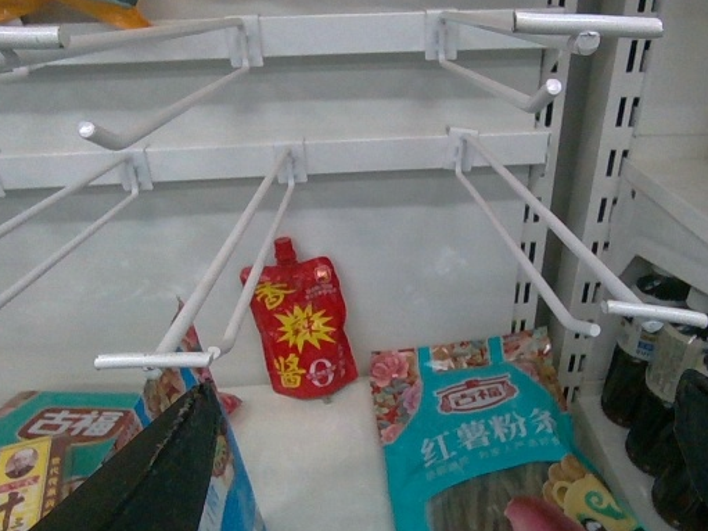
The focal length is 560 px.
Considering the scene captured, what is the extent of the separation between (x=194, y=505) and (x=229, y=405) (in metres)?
0.49

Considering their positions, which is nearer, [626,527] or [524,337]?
[626,527]

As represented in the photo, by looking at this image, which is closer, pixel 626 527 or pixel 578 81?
pixel 626 527

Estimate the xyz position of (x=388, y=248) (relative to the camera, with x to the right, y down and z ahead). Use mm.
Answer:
(35, -16, 554)

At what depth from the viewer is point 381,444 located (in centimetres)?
53.3

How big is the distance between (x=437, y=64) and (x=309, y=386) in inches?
13.29

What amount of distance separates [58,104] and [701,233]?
20.12 inches

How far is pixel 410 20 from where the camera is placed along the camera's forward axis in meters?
0.42

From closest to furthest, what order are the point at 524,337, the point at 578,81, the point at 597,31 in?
the point at 597,31 → the point at 578,81 → the point at 524,337

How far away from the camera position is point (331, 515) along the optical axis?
1.529ft

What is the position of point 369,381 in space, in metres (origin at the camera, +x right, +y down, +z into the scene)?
(0.017, 0.129, 0.613)

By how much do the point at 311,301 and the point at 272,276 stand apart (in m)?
0.05

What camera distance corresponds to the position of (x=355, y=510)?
0.47 m

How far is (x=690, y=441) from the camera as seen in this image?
0.09 metres

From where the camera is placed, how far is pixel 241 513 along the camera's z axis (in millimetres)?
378

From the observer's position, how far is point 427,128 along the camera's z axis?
48.9 cm

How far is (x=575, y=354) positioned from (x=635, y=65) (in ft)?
1.06

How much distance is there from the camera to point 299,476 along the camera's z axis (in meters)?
0.51

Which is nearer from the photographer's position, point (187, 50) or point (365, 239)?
point (187, 50)

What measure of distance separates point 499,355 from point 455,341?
0.05 meters

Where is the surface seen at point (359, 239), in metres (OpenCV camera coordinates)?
(0.006, -0.025, 0.547)

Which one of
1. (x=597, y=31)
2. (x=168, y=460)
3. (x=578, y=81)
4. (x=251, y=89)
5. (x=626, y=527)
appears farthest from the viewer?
(x=578, y=81)

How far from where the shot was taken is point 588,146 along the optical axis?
536 mm
